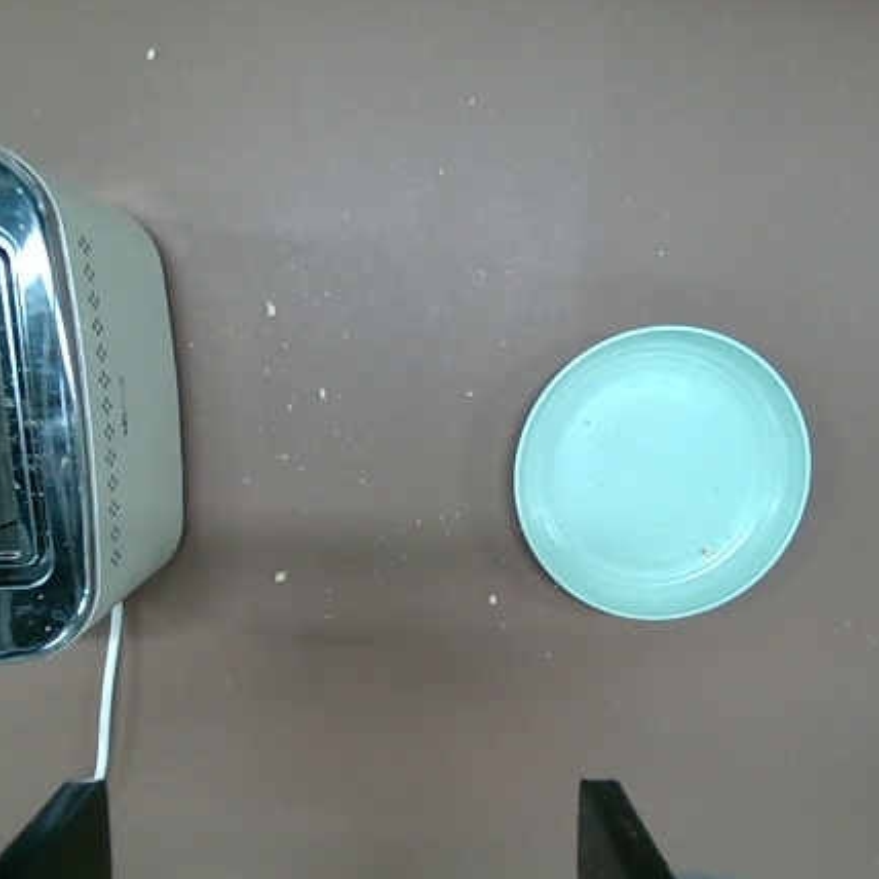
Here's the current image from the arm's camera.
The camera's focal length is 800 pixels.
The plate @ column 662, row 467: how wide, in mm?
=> 197
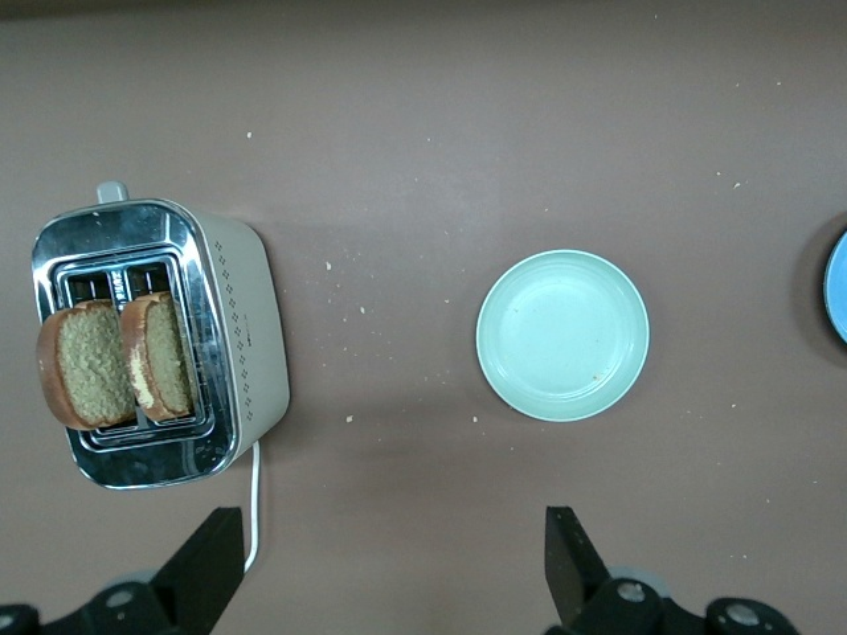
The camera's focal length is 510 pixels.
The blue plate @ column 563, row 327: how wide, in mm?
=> 197
